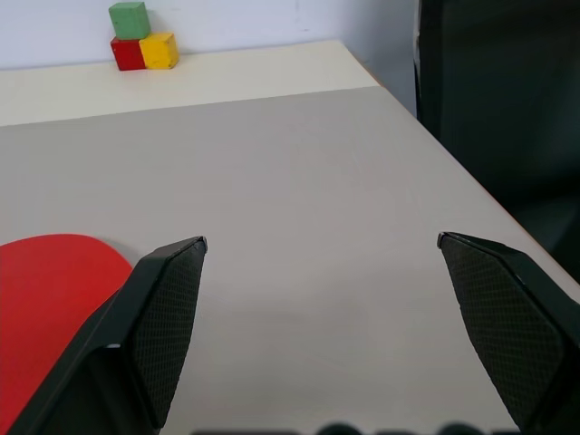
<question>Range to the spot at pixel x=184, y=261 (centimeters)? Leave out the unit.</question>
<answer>8.5</answer>
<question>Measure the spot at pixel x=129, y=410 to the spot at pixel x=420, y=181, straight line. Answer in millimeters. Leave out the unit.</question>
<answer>264</answer>
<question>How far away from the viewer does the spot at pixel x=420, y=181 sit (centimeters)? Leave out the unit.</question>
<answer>28.2</answer>
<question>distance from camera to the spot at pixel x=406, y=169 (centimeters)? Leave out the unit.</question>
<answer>29.6</answer>
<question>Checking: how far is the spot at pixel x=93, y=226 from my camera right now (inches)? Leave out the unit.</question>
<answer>10.1</answer>
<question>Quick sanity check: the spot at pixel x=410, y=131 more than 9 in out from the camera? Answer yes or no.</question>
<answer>yes</answer>
